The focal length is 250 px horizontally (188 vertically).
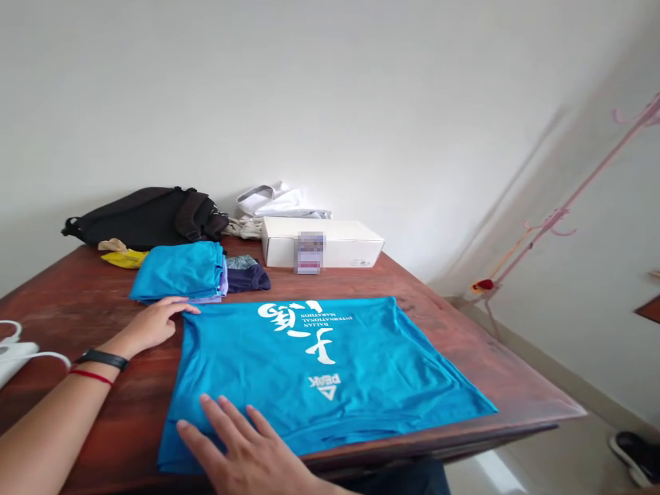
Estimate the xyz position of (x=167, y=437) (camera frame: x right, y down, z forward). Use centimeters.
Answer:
(-19.6, 30.7, 25.4)

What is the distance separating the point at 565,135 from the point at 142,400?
185.8cm

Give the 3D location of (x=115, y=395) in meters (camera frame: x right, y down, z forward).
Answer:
(-0.293, 0.268, 0.280)

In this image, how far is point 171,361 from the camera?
0.352 meters

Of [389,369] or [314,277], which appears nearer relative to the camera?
[389,369]

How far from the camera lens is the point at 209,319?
0.444 m

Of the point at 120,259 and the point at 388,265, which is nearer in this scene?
the point at 120,259

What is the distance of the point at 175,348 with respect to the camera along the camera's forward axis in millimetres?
380

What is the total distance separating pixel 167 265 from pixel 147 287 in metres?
0.084

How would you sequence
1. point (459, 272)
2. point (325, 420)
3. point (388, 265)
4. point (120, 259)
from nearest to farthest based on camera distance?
point (325, 420) → point (120, 259) → point (388, 265) → point (459, 272)

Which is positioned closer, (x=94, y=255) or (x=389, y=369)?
(x=389, y=369)

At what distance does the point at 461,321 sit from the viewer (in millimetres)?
623

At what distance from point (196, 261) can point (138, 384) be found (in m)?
0.328

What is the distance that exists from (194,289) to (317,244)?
34.8 cm

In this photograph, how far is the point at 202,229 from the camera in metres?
0.667

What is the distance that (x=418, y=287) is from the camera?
740 millimetres

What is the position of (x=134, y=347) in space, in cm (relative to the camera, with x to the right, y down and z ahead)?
(-28.8, 19.5, 31.1)

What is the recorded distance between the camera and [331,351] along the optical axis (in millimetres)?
434

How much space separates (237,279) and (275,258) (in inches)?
5.64

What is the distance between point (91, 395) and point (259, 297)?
1.124 ft

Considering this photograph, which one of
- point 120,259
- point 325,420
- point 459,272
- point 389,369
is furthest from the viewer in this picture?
point 459,272

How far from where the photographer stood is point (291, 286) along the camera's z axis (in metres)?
0.618

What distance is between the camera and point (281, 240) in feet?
2.178
